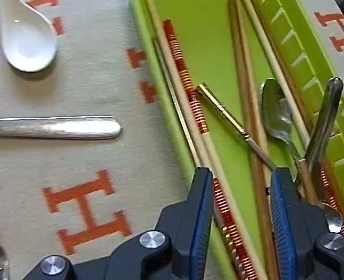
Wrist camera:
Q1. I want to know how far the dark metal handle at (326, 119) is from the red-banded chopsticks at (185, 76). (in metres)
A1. 0.100 metres

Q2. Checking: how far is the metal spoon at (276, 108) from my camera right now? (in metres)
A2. 0.224 metres

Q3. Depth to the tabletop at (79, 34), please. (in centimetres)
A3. 23.0 centimetres

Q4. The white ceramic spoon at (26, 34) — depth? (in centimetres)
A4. 21.8 centimetres

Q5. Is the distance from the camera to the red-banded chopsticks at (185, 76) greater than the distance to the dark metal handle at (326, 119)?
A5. Yes

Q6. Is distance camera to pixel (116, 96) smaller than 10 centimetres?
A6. No

